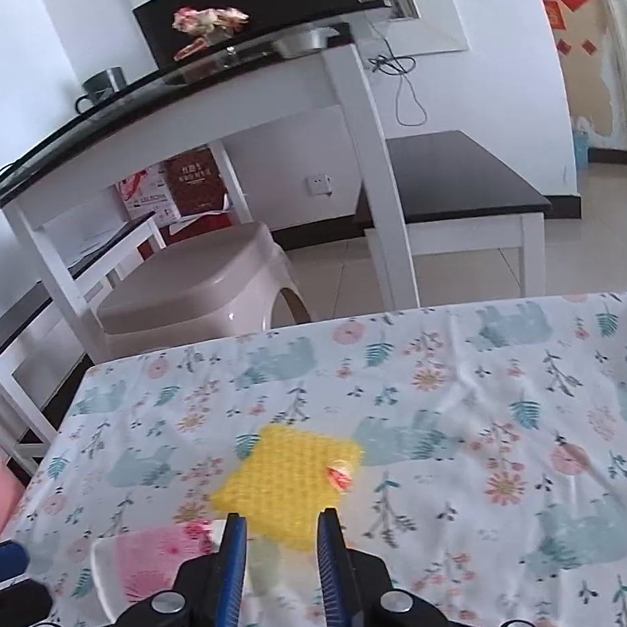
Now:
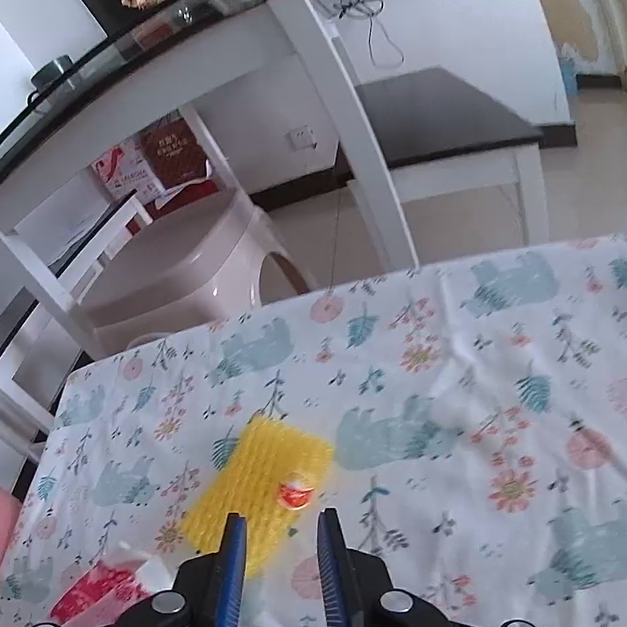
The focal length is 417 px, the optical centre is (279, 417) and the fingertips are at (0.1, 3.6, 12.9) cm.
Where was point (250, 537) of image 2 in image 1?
[270, 519]
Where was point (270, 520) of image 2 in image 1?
[293, 501]
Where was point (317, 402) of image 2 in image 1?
[337, 409]
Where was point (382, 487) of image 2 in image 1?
[393, 480]
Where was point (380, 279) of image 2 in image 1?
[397, 313]
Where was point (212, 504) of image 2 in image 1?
[234, 489]
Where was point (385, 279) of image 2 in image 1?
[402, 313]
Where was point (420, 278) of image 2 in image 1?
[432, 316]
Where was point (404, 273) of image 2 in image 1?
[419, 310]
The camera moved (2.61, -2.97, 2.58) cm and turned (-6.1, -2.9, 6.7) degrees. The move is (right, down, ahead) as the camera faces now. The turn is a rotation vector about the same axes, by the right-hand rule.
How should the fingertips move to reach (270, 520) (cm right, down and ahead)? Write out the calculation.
Same point in image 1: (293, 501)
Lens distortion: small
With the camera's turn undone = (293, 501) rotated by (6.1, 2.9, -6.7) degrees = (321, 453)
Disparity in y = 453 - 520 = -67 px
Pixels from centre = 453 - 417 = 36 px
Depth = (focal length * move down - pixels from centre * move ahead) / disparity = (417 * (-2.97) - 36 * 2.58) / (-67) = (-1238.49 - 92.88) / (-67) = -1331.37 / (-67) = 19.9 cm
Right of the camera = (x - centre x) * depth / focal length = (270 - 279) * 19.9 / 417 = -0.4 cm
Down from the camera = (y - centre y) * depth / focal length = (520 - 417) * 19.9 / 417 = 4.9 cm
Offset = (right, down, depth) - fingertips = (-0.4, 4.9, 19.9) - (0.1, 3.6, 12.9) = (-0.5, 1.3, 7.0) cm
Between the fingers? no
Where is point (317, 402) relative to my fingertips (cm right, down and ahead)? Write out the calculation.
Same point in image 1: (337, 409)
Lens distortion: small
With the camera's turn undone = (337, 409) rotated by (6.1, 2.9, -6.7) degrees = (355, 356)
Disparity in y = 356 - 402 = -46 px
Pixels from centre = 356 - 417 = -61 px
Depth = (focal length * move down - pixels from centre * move ahead) / disparity = (417 * (-2.97) - (-61) * 2.58) / (-46) = (-1238.49 - (-157.38)) / (-46) = -1081.11 / (-46) = 23.5 cm
Right of the camera = (x - centre x) * depth / focal length = (317 - 279) * 23.5 / 417 = 2.1 cm
Down from the camera = (y - centre y) * depth / focal length = (402 - 417) * 23.5 / 417 = -0.8 cm
Offset = (right, down, depth) - fingertips = (2.1, -0.8, 23.5) - (0.1, 3.6, 12.9) = (2.0, -4.4, 10.6) cm
Between the fingers? no
